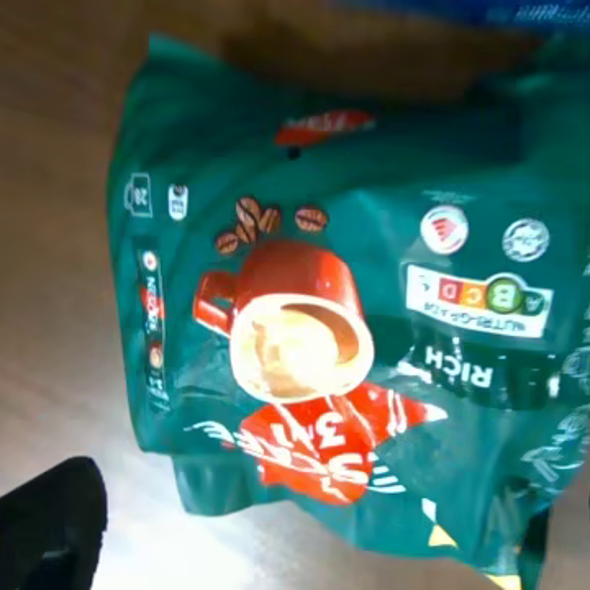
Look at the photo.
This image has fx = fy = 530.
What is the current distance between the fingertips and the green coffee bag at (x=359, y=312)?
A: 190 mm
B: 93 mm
B
